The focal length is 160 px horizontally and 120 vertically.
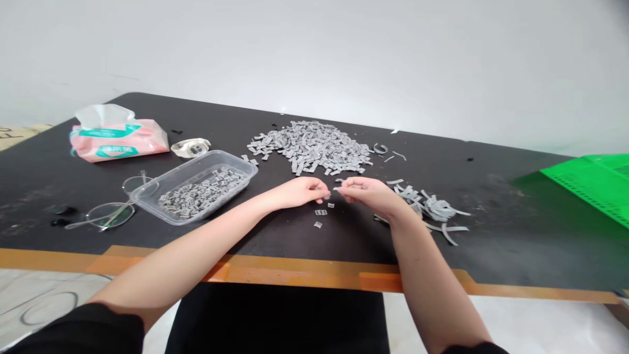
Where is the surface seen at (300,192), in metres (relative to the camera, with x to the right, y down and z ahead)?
(-0.022, 0.032, 0.261)

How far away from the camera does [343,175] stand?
0.42 meters

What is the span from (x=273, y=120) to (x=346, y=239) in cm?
48.5

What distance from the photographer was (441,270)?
24.0cm

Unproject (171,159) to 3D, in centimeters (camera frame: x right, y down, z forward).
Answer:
(-32.6, -5.3, 35.0)

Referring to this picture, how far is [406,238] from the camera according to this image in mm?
253

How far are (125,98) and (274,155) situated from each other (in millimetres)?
464

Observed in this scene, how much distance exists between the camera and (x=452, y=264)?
0.32 metres

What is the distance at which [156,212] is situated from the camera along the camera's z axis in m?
0.22

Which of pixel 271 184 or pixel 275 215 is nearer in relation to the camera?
pixel 275 215

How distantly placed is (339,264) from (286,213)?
14.3 cm

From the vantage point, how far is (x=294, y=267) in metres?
0.26

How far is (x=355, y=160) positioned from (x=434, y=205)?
226mm

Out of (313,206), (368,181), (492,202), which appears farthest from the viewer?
(492,202)

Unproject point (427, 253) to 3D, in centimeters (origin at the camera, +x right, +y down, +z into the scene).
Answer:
(15.8, 14.3, 24.2)

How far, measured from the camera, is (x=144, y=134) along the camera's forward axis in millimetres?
313

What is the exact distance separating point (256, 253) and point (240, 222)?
0.09 meters

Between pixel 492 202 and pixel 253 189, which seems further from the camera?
pixel 492 202

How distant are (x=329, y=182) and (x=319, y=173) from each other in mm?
39

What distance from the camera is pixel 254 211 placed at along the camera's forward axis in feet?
0.75

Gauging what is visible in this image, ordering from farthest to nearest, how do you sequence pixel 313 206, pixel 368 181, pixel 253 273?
pixel 313 206 → pixel 368 181 → pixel 253 273

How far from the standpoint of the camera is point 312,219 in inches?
12.48
